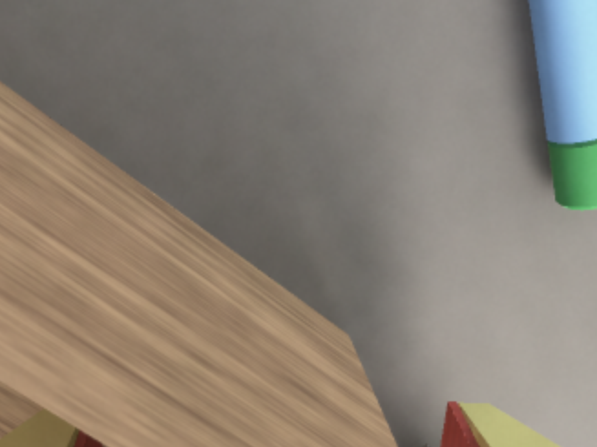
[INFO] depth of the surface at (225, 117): 12cm.
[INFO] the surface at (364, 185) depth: 13cm.
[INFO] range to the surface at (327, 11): 11cm.
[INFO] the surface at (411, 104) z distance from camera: 12cm.
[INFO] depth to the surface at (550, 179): 13cm.
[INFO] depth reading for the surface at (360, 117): 12cm.
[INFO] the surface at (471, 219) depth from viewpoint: 13cm.
